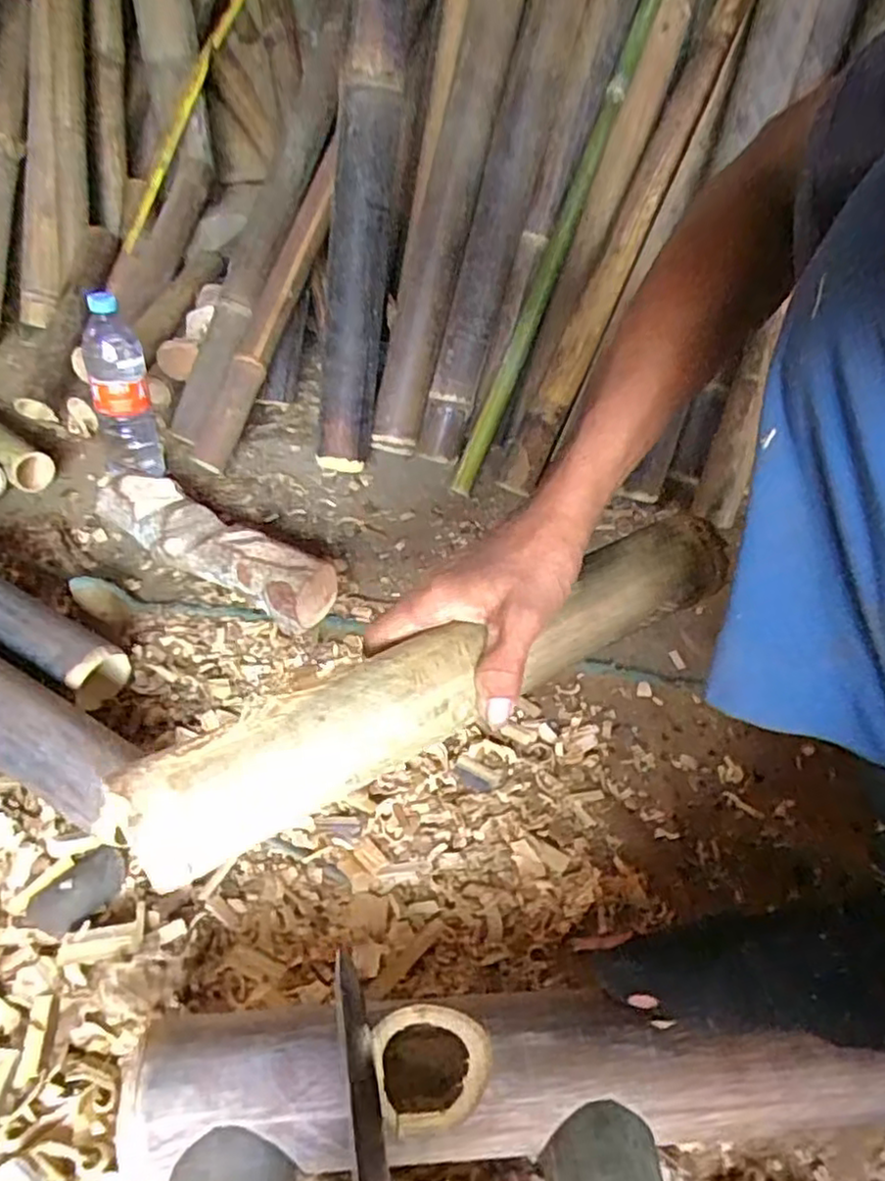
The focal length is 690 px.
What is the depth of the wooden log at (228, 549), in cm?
77.5
